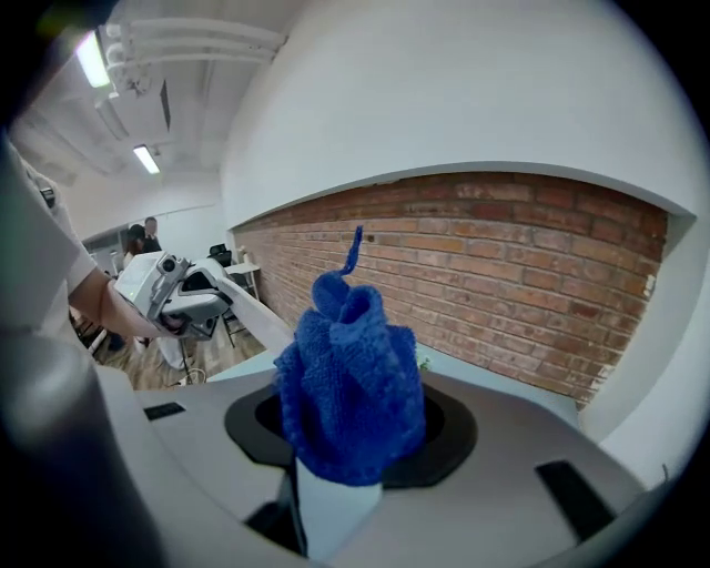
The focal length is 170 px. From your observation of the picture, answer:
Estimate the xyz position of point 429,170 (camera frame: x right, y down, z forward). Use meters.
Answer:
(0.212, -0.311, 0.398)

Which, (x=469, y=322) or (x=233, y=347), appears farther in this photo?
(x=233, y=347)

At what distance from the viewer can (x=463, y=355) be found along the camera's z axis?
562 millimetres

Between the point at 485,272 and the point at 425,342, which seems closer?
the point at 485,272

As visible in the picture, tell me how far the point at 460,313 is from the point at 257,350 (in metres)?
2.007

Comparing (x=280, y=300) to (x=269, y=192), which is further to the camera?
(x=280, y=300)

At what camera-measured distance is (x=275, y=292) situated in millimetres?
1982

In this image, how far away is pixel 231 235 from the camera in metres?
3.326

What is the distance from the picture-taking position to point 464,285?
0.510m

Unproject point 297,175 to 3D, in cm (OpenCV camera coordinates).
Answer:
(-29.5, -55.4, 77.5)

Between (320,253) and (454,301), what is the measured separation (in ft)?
2.655

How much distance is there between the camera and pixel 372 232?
72.7 cm

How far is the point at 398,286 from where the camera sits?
70.6 cm

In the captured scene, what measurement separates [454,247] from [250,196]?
72.50 inches

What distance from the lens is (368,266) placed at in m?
0.796

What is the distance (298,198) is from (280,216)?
0.648 meters

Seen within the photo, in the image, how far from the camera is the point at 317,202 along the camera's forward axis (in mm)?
933

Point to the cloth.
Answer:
[351, 382]
